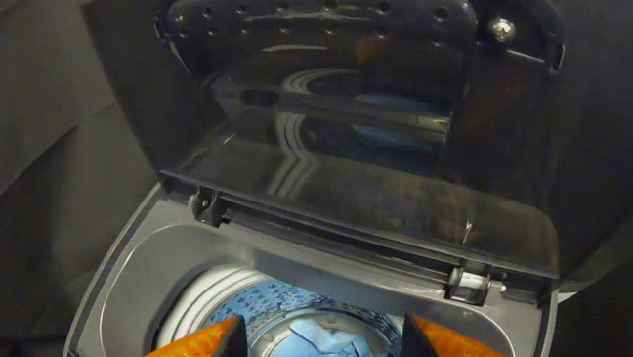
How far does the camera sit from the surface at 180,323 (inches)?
10.9 inches
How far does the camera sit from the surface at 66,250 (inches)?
21.5 inches
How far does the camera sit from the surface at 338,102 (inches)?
5.8 inches
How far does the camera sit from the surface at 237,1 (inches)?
4.5 inches
